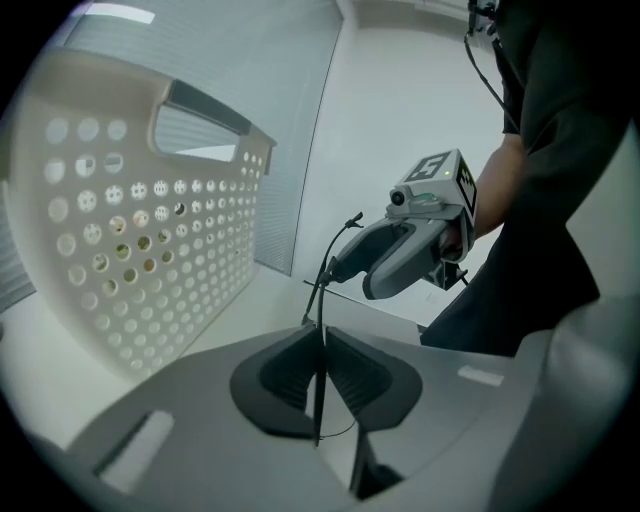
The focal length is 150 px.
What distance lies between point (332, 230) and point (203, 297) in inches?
34.60

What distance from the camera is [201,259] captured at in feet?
0.386

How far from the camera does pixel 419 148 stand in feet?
2.184

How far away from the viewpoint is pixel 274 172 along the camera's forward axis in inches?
25.45

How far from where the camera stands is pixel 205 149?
0.332 m

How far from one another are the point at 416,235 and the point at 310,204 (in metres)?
0.888

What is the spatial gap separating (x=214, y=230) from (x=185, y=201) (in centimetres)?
4.4

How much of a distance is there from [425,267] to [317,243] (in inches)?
36.18

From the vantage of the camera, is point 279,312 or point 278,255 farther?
point 278,255

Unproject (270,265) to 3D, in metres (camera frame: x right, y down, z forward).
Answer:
(-0.303, 0.075, 0.879)

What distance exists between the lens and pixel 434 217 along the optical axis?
0.404ft

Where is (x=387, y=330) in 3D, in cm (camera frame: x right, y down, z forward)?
(10.1, 11.8, 20.4)

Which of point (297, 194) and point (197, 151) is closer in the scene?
point (197, 151)

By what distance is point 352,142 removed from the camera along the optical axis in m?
0.753

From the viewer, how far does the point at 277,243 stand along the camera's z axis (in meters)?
0.872

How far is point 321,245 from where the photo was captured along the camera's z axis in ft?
3.340

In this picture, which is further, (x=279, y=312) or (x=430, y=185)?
(x=279, y=312)

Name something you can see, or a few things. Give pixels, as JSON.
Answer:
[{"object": "glasses", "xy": [319, 308]}, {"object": "white basket", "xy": [151, 250]}]
